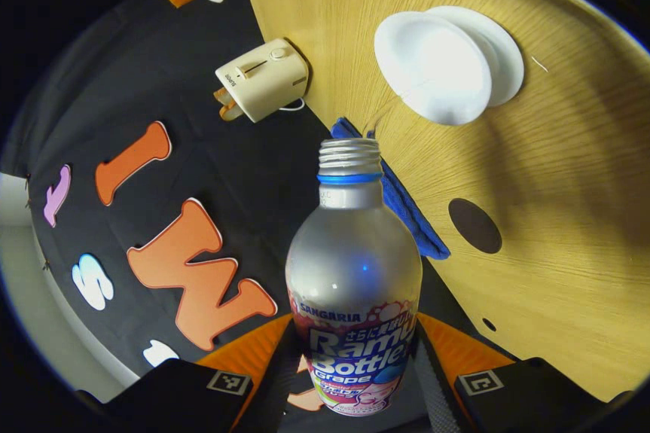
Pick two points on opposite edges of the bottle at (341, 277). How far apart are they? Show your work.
True size ≈ 6.0 cm
Opposite edges: (285, 277), (422, 277)
Size in pixels = 422 - 285 = 137 px
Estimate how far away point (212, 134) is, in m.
0.54
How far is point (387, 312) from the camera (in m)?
0.09
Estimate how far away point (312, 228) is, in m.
0.10
